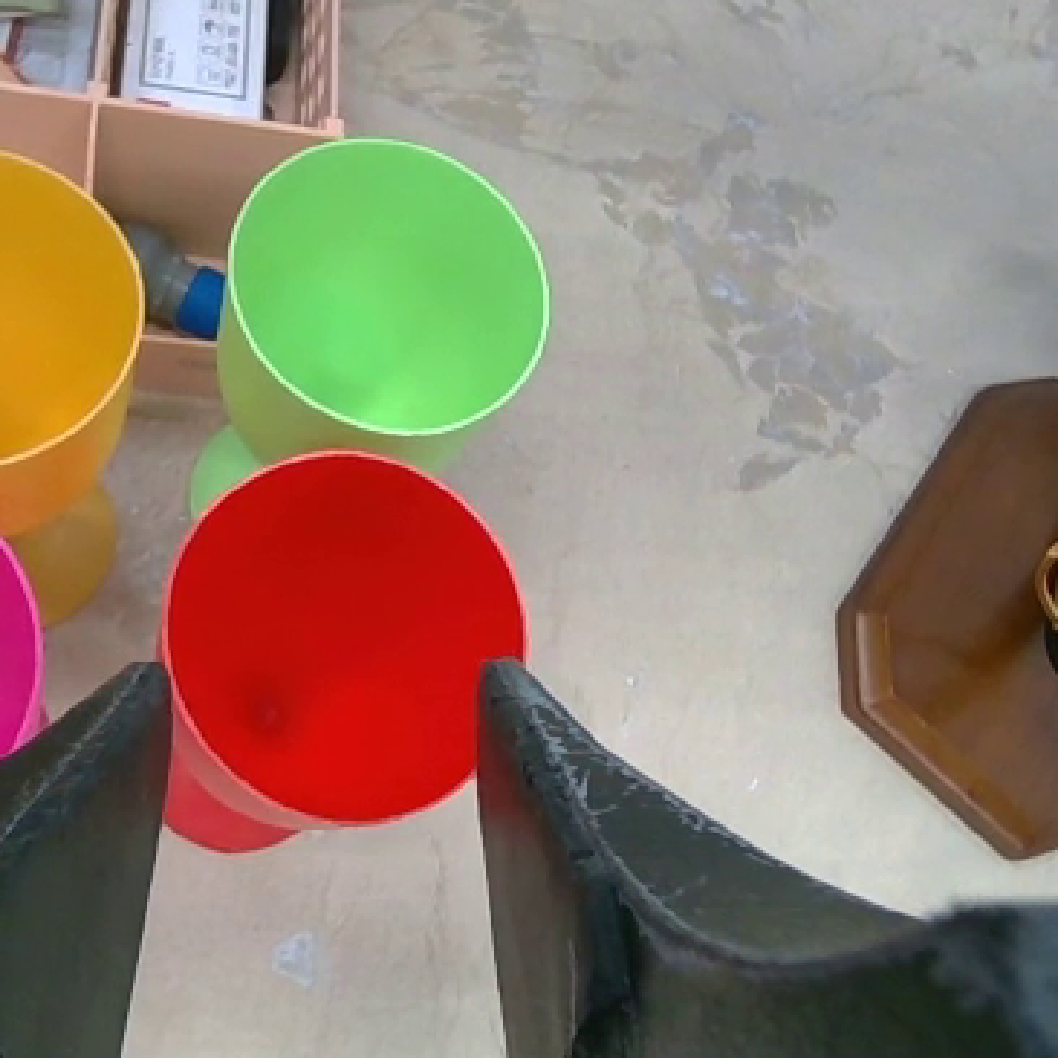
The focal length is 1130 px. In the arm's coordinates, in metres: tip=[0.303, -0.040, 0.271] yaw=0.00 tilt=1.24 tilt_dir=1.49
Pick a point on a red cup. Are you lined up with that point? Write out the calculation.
Red cup: at (342, 620)
Spot straight below the gripper: (237, 788)
Gap right in the picture: about 0.034 m
Gap up in the picture: about 0.057 m
Picture right, in the arm's axes = (cos(yaw), sin(yaw)) = (cos(0.00), sin(0.00)) = (1.000, 0.000)
Picture up, in the arm's axes = (-sin(yaw), cos(yaw)) = (0.000, 1.000)
Move = gap right * picture right + gap up * picture up = 0.034 * (1.000, 0.000) + 0.057 * (0.000, 1.000) = (0.034, 0.057) m
New position = tip + move = (0.303, -0.040) + (0.034, 0.057) = (0.337, 0.017) m
Length of the move = sqrt(0.034^2 + 0.057^2) = 0.066 m
Lined up (within 0.02 m)? 0.066 >= 0.02, so no
